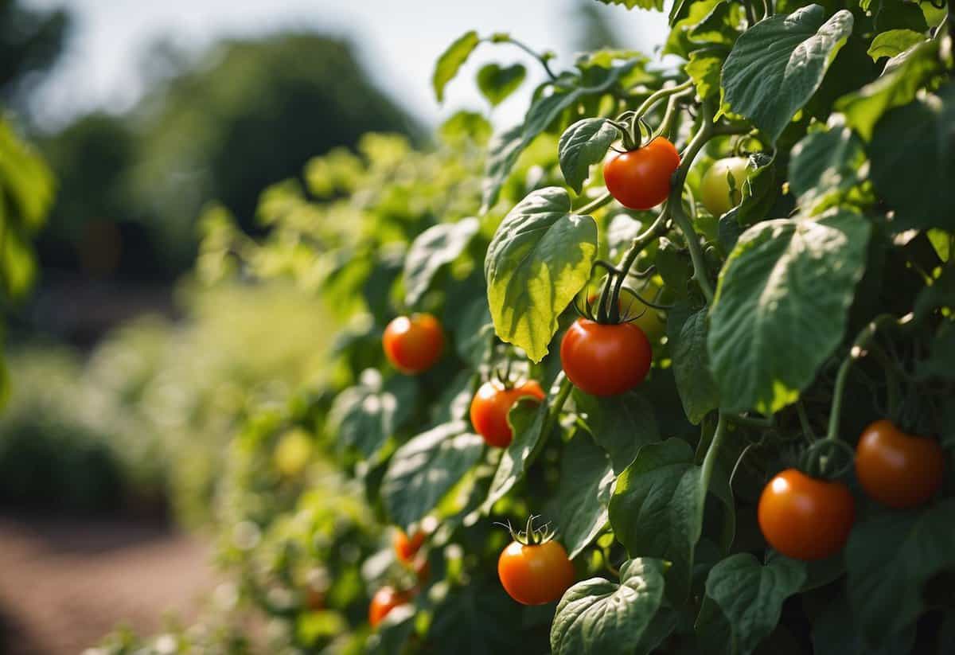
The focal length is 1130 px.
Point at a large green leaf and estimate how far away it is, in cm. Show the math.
Location: (784, 307)
Endpoints: (729, 409), (834, 212)
Size in the image = sqrt((834 - 729)**2 + (409 - 212)**2) = 223 px
Real size ~ 10.5 cm
Depth = focal length * real size / size in the image = 1130 * 10.5 / 223 = 53.2 cm
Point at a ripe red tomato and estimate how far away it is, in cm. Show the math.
Location: (805, 515)
Endpoints: (759, 501), (851, 528)
Size in the image = sqrt((851 - 759)**2 + (528 - 501)**2) = 96 px
Real size ~ 4.6 cm
Depth = focal length * real size / size in the image = 1130 * 4.6 / 96 = 54.1 cm
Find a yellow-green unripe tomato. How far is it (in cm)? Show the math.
Location: (721, 185)
Endpoints: (710, 212), (737, 157)
Size in the image = sqrt((737 - 710)**2 + (212 - 157)**2) = 61 px
Real size ~ 3.8 cm
Depth = focal length * real size / size in the image = 1130 * 3.8 / 61 = 70.4 cm
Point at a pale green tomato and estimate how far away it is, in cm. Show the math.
Location: (648, 315)
Endpoints: (639, 290), (659, 342)
Size in the image = sqrt((659 - 639)**2 + (342 - 290)**2) = 56 px
Real size ~ 3.5 cm
Depth = focal length * real size / size in the image = 1130 * 3.5 / 56 = 70.6 cm
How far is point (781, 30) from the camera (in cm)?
61.9
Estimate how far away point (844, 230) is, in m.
0.529
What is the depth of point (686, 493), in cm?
59.7
